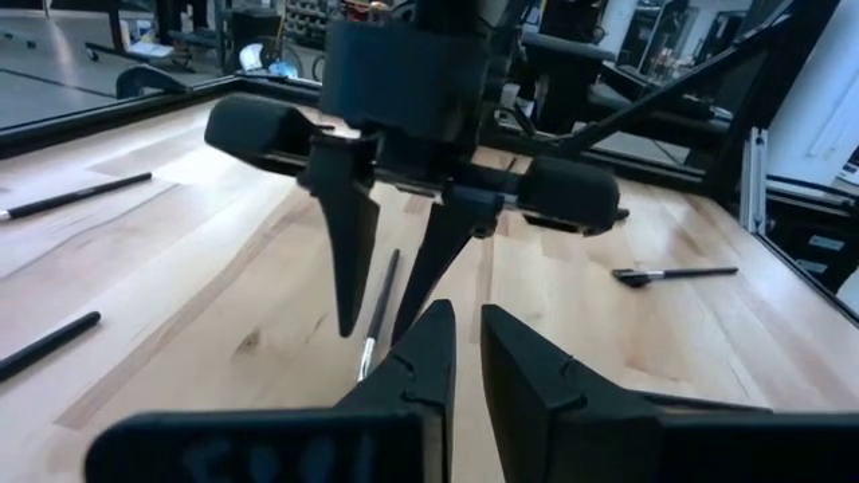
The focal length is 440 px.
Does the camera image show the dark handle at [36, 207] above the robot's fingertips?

Yep.

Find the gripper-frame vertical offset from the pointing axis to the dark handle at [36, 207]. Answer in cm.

The up/down move of the end effector in its own frame that lines it up with the dark handle at [36, 207] is 2.0 cm down.

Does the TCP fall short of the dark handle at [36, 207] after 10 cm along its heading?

Yep

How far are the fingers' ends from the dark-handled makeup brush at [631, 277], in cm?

Distance from the fingertips to the dark-handled makeup brush at [631, 277]: 29.9 cm.

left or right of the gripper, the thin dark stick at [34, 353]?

Aligning the TCP with the thin dark stick at [34, 353] requires a shift to the left.

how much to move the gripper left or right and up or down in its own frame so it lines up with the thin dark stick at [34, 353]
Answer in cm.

In the tool frame, pointing the fingers straight at the thin dark stick at [34, 353] calls for a shift of 19.2 cm to the left and 5.8 cm down.

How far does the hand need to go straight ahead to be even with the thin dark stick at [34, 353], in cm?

The forward offset of the thin dark stick at [34, 353] from the gripper's fingertips along the approach axis is 7.0 cm.

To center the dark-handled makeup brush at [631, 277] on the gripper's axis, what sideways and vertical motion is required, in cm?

In the end effector's frame, pointing the fingers straight at the dark-handled makeup brush at [631, 277] calls for a shift of 15.6 cm to the right and 9.4 cm down.

